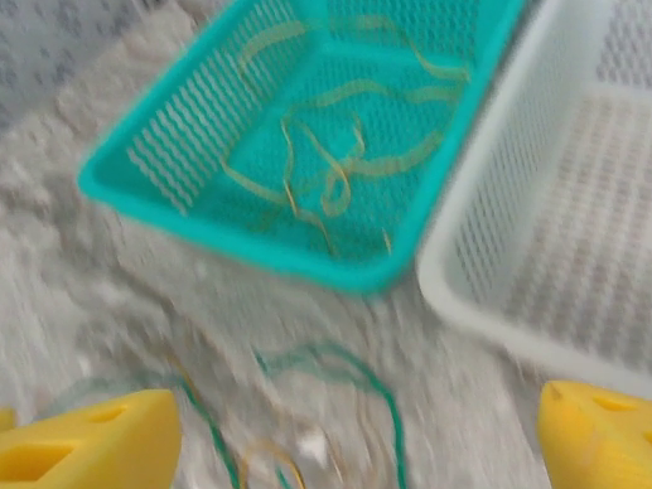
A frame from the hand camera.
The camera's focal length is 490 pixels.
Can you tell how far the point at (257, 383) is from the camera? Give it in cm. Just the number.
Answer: 36.5
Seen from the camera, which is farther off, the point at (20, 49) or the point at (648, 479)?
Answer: point at (20, 49)
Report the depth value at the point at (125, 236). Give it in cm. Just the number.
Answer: 47.0
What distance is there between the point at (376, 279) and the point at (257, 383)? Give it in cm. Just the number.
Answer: 14.6
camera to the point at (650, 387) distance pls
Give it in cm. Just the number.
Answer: 21.4
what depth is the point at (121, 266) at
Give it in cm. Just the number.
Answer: 45.1
